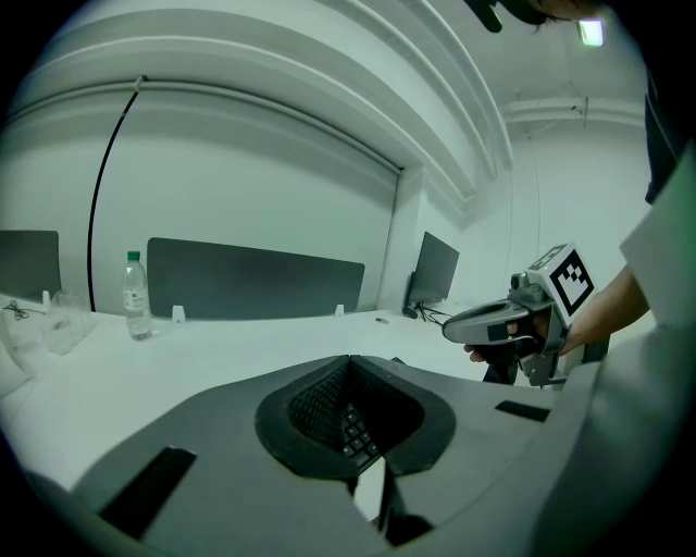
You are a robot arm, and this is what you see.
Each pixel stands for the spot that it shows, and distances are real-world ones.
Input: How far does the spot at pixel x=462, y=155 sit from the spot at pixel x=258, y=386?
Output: Approx. 210.2 cm.
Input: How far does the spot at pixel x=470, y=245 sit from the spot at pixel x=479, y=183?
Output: Approx. 79.8 cm.
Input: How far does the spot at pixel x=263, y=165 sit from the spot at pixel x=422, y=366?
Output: Approx. 110.9 cm.
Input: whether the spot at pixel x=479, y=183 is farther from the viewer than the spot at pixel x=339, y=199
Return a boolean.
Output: True
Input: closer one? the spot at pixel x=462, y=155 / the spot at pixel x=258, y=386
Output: The spot at pixel x=258, y=386.
